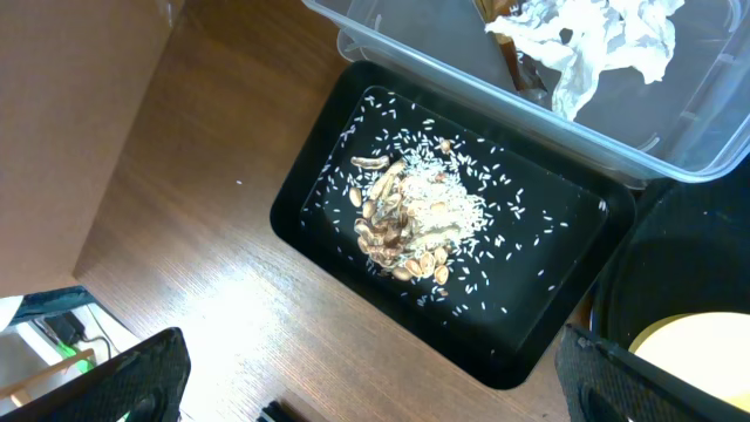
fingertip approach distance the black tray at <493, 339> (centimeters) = 18
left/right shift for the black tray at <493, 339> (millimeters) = right 106
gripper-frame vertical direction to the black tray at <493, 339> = down
